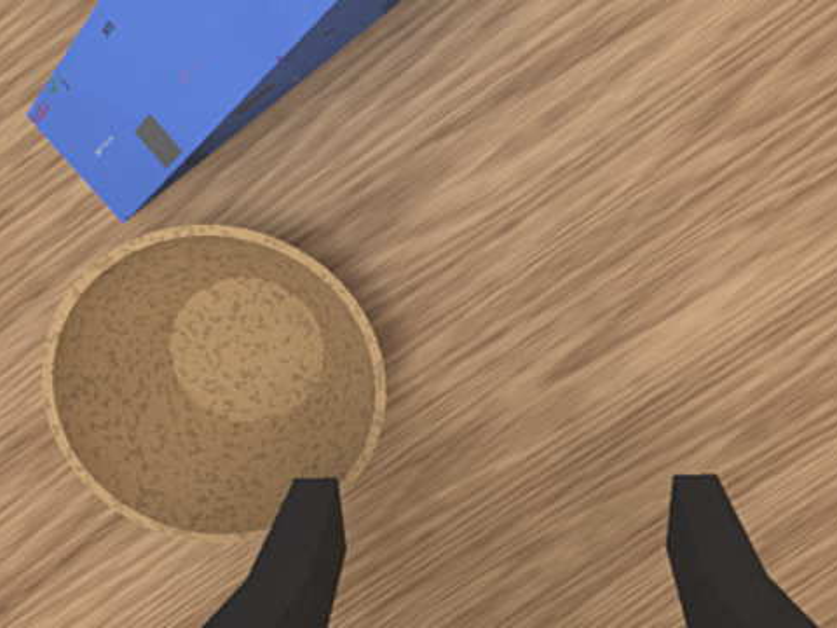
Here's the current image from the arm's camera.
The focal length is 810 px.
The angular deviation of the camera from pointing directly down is 14 degrees.
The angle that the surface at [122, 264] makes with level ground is 70 degrees.
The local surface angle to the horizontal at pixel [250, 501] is 67 degrees.
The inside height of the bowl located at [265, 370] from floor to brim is 40 millimeters.
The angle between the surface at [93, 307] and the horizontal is 70 degrees.
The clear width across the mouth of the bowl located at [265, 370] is 87 millimeters.
